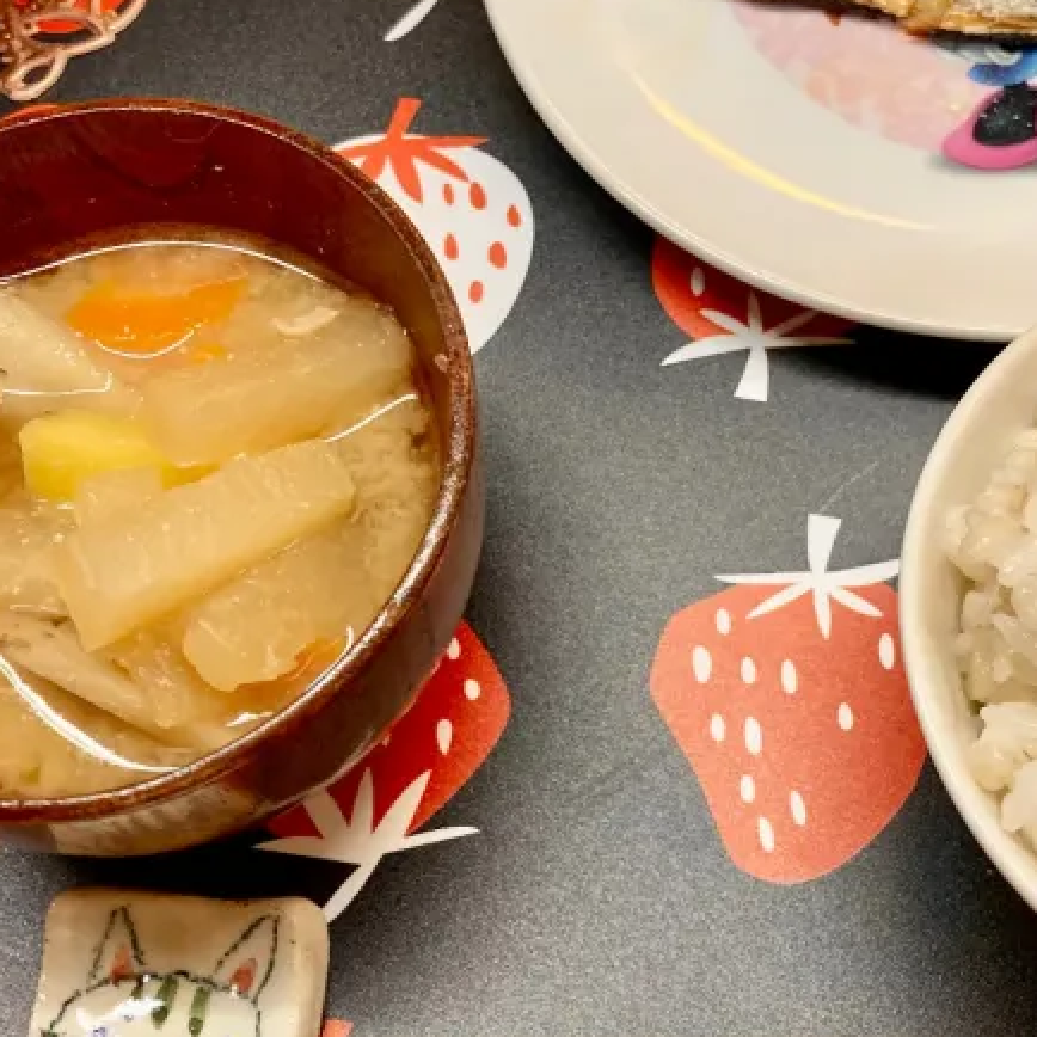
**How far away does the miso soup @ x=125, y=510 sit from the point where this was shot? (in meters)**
0.247 m

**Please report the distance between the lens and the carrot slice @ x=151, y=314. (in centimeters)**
27.2 cm

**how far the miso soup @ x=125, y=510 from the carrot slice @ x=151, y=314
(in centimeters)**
3.5 cm

